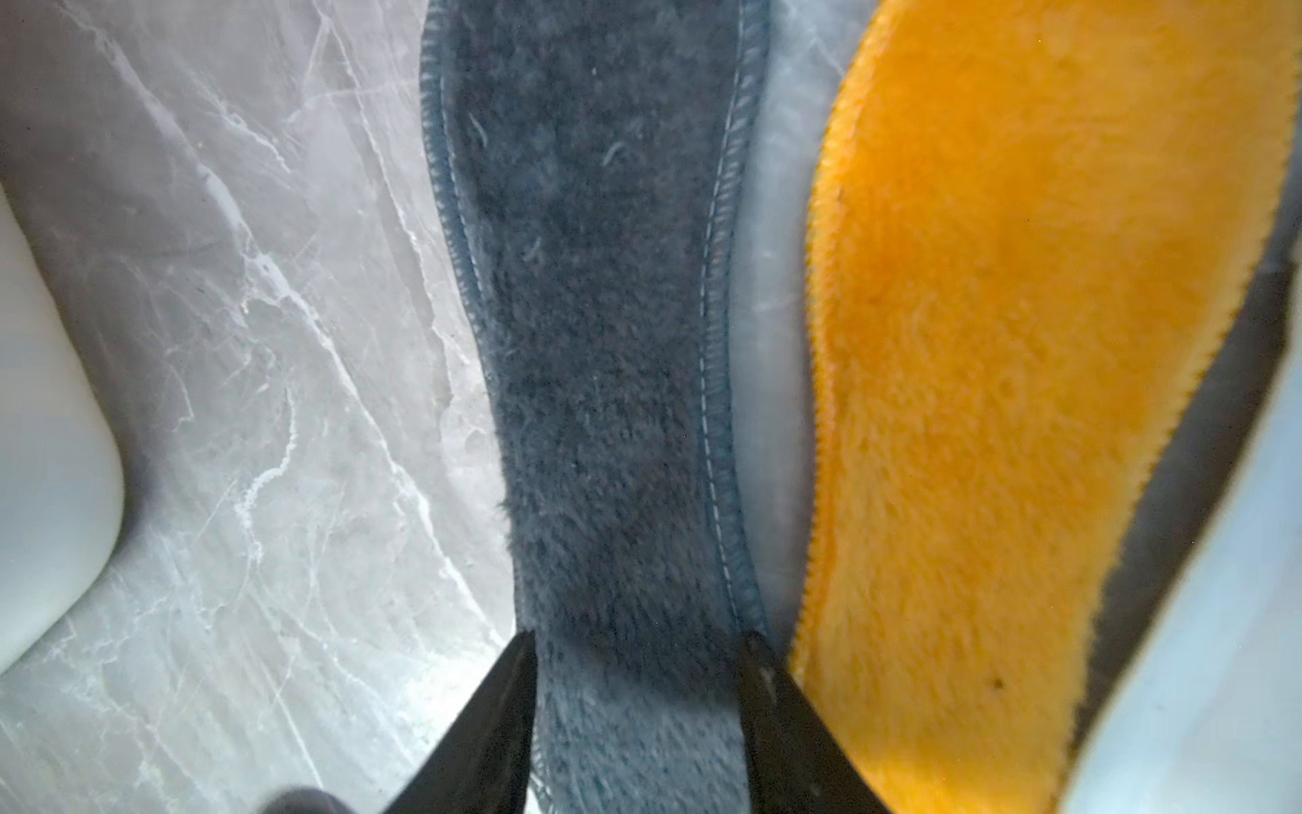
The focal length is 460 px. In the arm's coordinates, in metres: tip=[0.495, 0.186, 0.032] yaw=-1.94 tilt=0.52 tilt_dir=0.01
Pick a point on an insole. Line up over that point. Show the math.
Insole: at (1055, 148)
Where the gripper would land: (652, 625)
Gap right in the picture ~ 0.079 m
Gap up in the picture ~ 0.097 m
Picture right, in the arm's axes = (cos(yaw), sin(yaw)) = (cos(-1.94), sin(-1.94)) = (-0.361, -0.933)
Picture up, in the arm's axes = (-sin(yaw), cos(yaw)) = (0.933, -0.361)
Move = gap right * picture right + gap up * picture up = 0.079 * (-0.361, -0.933) + 0.097 * (0.933, -0.361) = (0.062, -0.109) m
Goal = tip + move = (0.495, 0.186) + (0.062, -0.109) = (0.557, 0.077) m
Length of the move = sqrt(0.062**2 + (-0.109)**2) = 0.125 m
Lined up before the move (within 0.02 m)? 0.125 >= 0.02, so no
